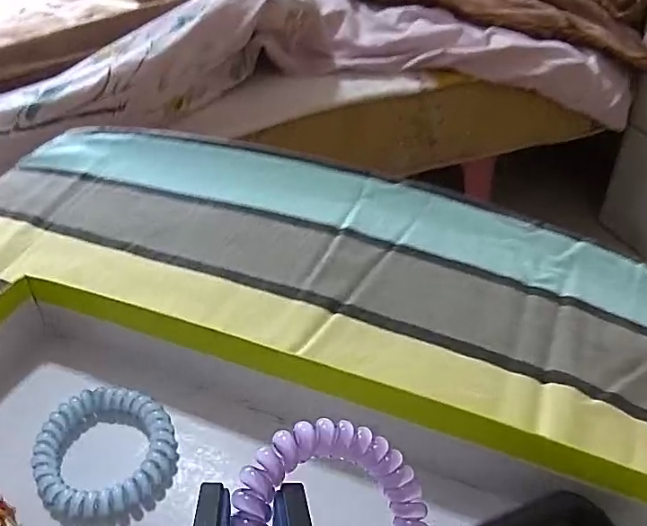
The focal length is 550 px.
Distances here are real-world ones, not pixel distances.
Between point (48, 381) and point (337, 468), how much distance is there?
0.124 metres

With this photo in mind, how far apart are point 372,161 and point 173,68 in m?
0.352

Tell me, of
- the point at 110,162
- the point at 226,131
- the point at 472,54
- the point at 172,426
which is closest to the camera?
the point at 172,426

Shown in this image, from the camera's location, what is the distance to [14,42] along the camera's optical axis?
2.317 ft

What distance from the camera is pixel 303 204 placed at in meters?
0.303

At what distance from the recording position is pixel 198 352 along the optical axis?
19.4 cm

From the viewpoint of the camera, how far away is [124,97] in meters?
0.596

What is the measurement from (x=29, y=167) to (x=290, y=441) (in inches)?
12.75

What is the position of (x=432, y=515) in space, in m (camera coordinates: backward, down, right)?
(-0.165, 0.080, 0.038)

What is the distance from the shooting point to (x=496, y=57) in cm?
85.2

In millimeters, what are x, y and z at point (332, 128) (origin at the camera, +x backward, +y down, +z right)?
(-790, -196, 17)

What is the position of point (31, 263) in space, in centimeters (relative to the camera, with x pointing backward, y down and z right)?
(-26.8, -0.5, -15.5)

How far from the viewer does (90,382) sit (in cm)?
20.4

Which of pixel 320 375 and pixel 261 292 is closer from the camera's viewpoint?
pixel 320 375

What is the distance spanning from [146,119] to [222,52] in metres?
0.131

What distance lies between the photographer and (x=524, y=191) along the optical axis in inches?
50.29

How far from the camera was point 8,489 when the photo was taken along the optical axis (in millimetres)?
163

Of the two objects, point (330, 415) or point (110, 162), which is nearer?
point (330, 415)

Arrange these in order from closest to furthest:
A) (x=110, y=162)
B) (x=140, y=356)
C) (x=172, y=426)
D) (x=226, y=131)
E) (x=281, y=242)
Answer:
1. (x=172, y=426)
2. (x=140, y=356)
3. (x=281, y=242)
4. (x=110, y=162)
5. (x=226, y=131)

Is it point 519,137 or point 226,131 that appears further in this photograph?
point 519,137

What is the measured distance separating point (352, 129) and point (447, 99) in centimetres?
18.1

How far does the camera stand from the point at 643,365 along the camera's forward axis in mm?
221

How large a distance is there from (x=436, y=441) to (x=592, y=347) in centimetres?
10.6
